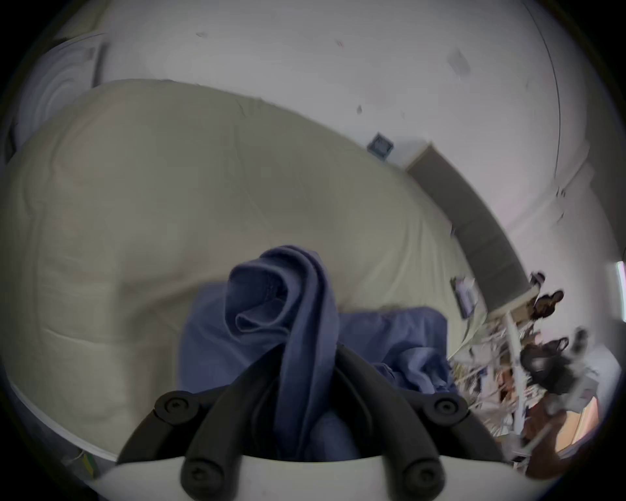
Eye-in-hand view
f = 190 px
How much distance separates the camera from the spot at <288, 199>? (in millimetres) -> 325
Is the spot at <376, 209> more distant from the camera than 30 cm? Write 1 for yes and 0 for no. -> 1
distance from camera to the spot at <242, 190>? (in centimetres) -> 27.8
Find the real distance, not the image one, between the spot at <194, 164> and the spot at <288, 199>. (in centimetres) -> 18.1
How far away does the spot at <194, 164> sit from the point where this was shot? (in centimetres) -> 25.1
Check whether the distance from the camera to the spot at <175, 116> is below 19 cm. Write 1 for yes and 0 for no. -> 0
